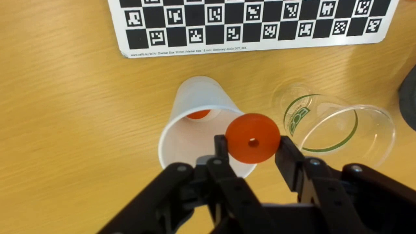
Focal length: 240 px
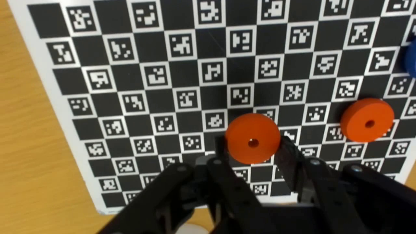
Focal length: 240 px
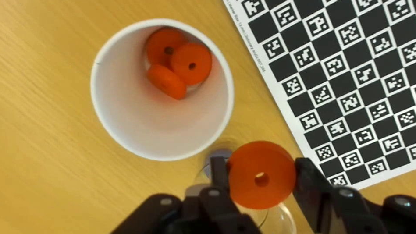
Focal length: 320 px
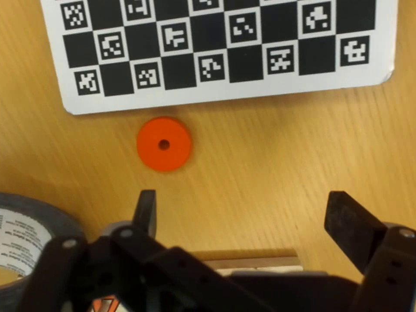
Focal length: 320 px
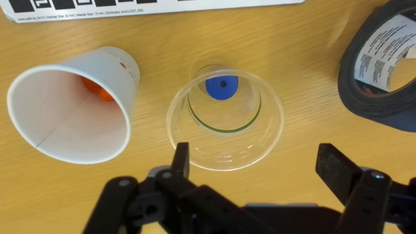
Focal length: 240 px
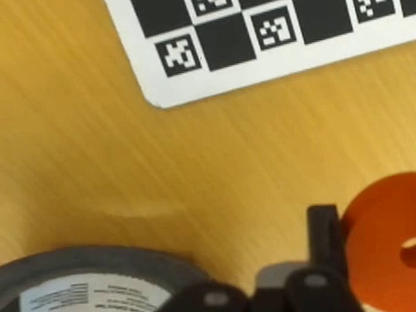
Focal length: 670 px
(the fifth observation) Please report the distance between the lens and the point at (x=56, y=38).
roughly 255 millimeters
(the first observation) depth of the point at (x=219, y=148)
roughly 145 millimeters
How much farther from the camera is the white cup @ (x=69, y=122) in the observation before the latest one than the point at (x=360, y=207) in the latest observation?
65 millimeters
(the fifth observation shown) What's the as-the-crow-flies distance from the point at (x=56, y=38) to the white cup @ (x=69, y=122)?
roughly 97 millimeters
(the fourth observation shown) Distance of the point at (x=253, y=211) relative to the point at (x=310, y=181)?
roughly 45 millimeters
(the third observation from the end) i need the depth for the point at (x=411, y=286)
roughly 87 millimeters
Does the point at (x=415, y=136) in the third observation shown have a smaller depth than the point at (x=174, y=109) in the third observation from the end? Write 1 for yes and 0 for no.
0
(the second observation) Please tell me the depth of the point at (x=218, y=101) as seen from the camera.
roughly 181 millimeters
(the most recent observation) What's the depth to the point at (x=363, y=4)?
roughly 255 millimeters
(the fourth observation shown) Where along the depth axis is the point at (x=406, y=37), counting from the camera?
roughly 203 millimeters
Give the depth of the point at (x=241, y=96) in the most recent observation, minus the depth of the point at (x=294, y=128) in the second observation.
93 millimeters
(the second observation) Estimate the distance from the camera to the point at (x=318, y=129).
roughly 196 millimeters
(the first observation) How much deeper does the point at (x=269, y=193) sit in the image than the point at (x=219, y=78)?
roughly 114 millimeters
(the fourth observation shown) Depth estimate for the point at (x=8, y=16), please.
roughly 196 millimeters
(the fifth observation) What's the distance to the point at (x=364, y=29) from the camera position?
roughly 252 millimeters
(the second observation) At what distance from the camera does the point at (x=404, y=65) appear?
roughly 169 millimeters
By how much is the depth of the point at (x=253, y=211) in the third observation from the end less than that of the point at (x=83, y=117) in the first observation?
57 millimeters
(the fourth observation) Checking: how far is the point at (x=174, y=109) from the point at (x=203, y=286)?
roughly 147 millimeters
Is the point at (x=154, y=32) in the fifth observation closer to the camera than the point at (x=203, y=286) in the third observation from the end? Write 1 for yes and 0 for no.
0
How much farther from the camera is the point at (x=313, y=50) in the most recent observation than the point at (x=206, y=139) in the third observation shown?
54 millimeters
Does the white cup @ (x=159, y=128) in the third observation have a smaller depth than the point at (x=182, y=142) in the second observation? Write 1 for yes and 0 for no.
0
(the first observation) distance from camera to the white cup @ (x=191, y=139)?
roughly 272 millimeters
